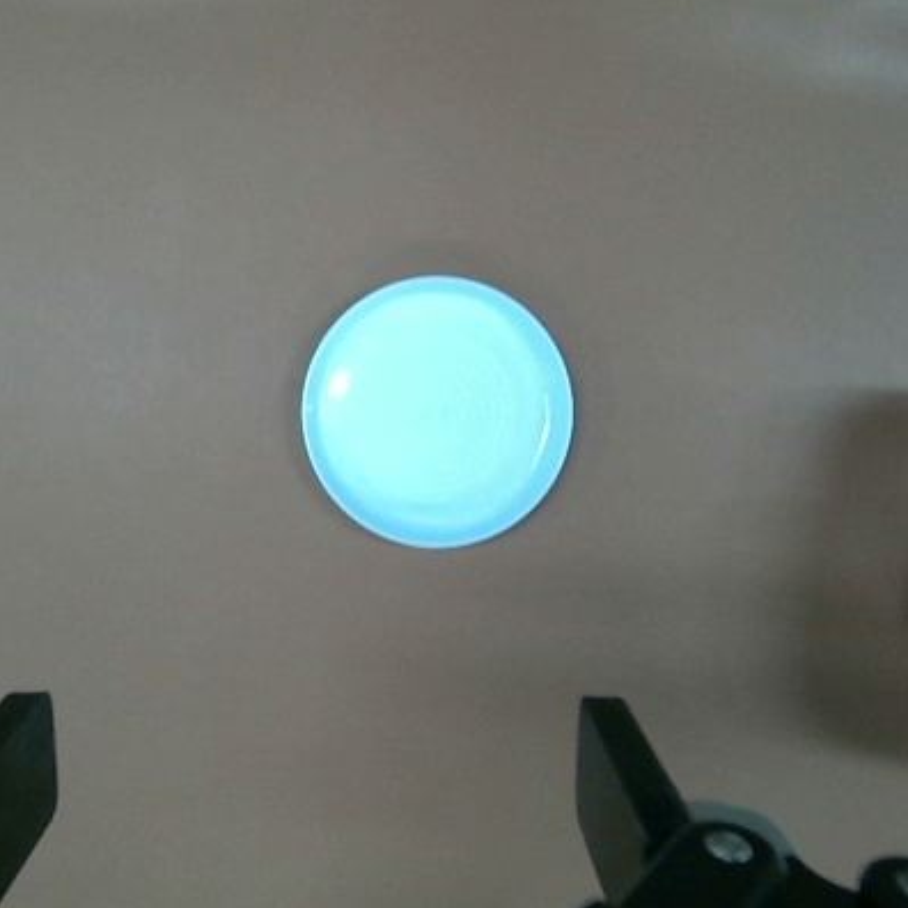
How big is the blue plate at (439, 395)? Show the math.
Physical size ≈ 18.7 cm
Edge pixels: (437, 276), (437, 546)
Apparent size = 546 − 276 = 270 px
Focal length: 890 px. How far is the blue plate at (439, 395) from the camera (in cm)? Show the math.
Depth = focal length × physical size / apparent size = 890 × 18.7 / 270 = 61.6 cm
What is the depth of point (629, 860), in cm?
12.0
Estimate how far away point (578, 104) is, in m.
0.638
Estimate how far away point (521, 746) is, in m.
0.618
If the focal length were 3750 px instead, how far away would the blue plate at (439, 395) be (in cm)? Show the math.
Depth = focal length × physical size / apparent size = 3750 × 18.7 / 270 = 259.7 cm
